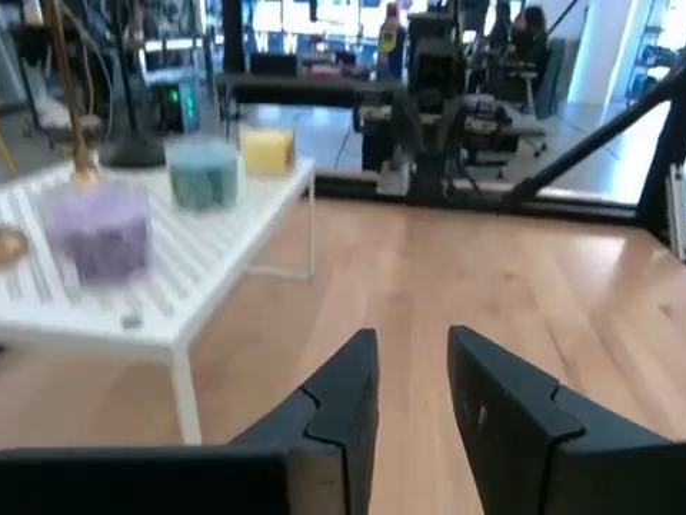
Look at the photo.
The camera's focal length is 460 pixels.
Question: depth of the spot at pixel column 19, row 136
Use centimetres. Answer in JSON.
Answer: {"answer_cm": 408.4}

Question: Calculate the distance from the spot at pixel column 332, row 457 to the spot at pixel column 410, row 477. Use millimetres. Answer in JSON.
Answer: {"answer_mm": 287}

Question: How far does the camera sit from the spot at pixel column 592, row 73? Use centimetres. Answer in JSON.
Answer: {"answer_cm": 425.1}

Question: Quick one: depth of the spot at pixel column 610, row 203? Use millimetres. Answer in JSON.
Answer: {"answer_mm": 766}

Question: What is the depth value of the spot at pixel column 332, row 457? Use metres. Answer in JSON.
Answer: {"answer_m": 0.054}

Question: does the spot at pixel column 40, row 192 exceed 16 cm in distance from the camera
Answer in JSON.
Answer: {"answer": true}

